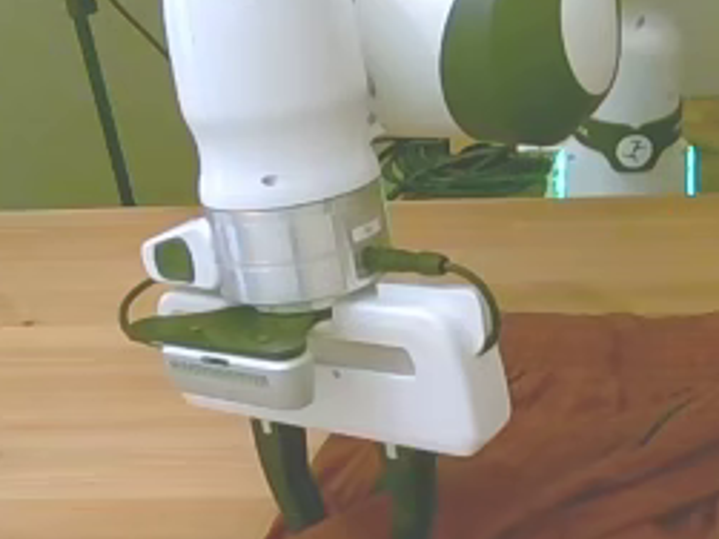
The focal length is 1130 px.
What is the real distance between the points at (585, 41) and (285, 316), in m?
0.190
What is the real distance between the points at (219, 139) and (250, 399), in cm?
15.5
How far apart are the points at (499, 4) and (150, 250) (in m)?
0.219
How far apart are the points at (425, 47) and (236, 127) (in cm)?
9.6
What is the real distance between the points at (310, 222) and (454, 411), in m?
0.108
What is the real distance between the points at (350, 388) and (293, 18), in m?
0.178
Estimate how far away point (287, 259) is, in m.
0.516
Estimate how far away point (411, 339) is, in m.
0.518
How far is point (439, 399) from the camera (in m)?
0.521
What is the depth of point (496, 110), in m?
0.518
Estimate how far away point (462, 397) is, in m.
0.514
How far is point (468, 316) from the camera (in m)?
0.513
